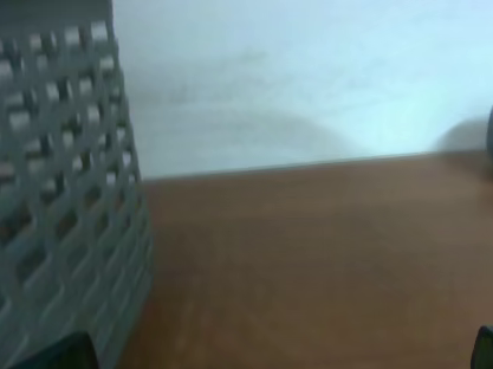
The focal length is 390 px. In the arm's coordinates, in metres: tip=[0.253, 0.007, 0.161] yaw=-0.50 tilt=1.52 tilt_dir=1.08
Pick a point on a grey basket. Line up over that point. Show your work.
Grey basket: at (30, 241)
Where the gripper would land: below the picture
Gap right in the picture ~ -0.127 m
Gap up in the picture ~ 0.088 m
Picture right, in the arm's axes = (cos(yaw), sin(yaw)) = (cos(-0.50), sin(-0.50)) = (0.878, -0.479)
Picture up, in the arm's axes = (-sin(yaw), cos(yaw)) = (0.479, 0.878)
Move = gap right * picture right + gap up * picture up = -0.127 * (0.878, -0.479) + 0.088 * (0.479, 0.878) = (-0.069, 0.138) m
Target = tip + move = (0.253, 0.007) + (-0.069, 0.138) = (0.184, 0.145) m
Length of the move = sqrt((-0.069)**2 + 0.138**2) = 0.154 m
Lined up to begin with (within 0.02 m)? 0.154 >= 0.02, so no
